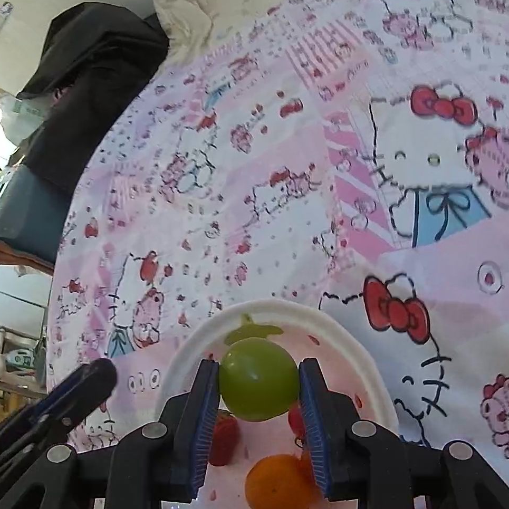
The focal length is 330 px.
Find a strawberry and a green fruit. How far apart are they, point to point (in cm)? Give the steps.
Strawberry: pixel (226, 429), depth ≈ 21.5 cm
Green fruit: pixel (259, 374), depth ≈ 11.6 cm
Difference in the image plane ≈ 7.3 cm
Depth difference = 21.5 - 11.6 = 9.9 cm
Total distance = sqrt(difference in the image plane^2 + depth difference^2) = sqrt(7.3^2 + 9.9^2) = 12.3 cm
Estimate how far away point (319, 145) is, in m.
0.254
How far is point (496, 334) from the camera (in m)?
0.131
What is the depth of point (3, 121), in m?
0.757
